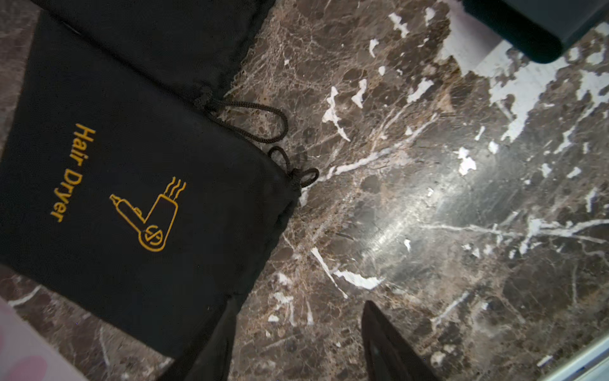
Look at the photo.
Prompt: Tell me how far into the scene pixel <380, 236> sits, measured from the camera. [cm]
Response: Around 19.1 centimetres.

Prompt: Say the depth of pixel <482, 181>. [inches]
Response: Around 7.1 inches.

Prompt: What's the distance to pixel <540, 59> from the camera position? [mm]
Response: Around 136 millimetres.

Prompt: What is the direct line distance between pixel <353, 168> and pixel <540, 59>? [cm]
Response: Around 13.2 centimetres.

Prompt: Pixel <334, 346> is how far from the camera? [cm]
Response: Around 20.7 centimetres.

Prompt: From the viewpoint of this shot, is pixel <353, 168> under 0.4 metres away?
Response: Yes.

